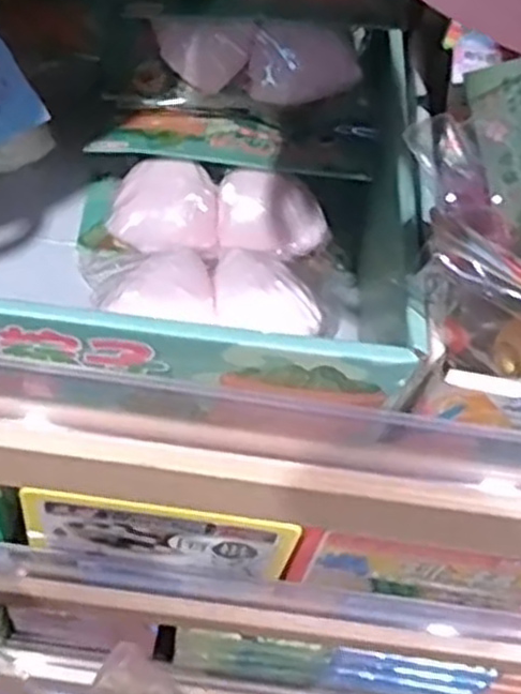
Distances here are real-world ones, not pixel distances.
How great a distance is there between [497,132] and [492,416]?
11.0 centimetres

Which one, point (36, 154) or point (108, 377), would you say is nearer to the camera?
point (108, 377)

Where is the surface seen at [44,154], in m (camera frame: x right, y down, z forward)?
(-0.098, -0.087, 0.357)

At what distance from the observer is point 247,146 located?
13.34 inches

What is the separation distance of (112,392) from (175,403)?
0.076 ft

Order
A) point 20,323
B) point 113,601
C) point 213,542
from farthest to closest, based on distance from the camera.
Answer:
point 113,601
point 213,542
point 20,323

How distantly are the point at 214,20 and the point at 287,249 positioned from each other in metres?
0.100

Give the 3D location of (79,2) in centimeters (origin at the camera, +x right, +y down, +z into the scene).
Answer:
(-8.2, -15.6, 35.4)

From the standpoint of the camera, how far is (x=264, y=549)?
422mm

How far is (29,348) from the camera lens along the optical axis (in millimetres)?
268

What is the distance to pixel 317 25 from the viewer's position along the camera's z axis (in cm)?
33.4

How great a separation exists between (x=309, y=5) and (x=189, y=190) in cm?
9.2

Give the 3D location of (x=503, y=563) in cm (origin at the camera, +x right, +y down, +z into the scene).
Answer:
(11.7, 10.4, 42.3)

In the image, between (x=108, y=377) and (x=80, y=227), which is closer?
(x=108, y=377)

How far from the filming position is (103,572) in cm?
45.4

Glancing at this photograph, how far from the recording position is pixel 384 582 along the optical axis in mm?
451

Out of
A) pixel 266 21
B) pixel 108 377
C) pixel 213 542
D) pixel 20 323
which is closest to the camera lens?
pixel 20 323

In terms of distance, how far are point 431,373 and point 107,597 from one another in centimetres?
27.9

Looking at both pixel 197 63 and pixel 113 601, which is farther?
pixel 113 601

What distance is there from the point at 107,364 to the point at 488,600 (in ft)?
0.913

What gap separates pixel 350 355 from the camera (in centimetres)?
26.2

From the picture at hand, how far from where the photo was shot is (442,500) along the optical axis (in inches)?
12.44

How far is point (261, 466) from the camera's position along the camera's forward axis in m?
0.312
